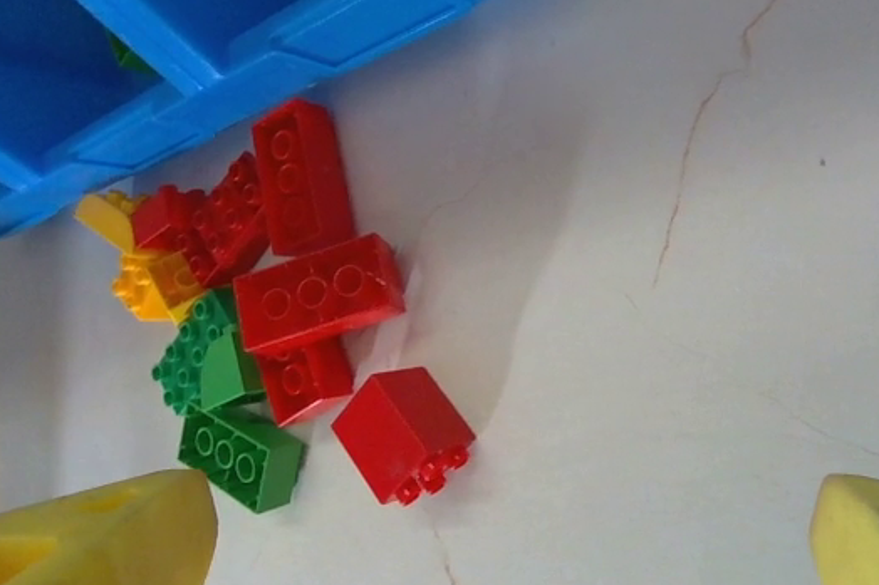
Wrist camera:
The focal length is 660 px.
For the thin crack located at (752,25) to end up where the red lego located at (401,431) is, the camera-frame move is 0.118 m to the left, 0.138 m down and 0.031 m forward.
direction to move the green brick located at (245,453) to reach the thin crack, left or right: right
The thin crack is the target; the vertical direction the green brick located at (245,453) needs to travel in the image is up.
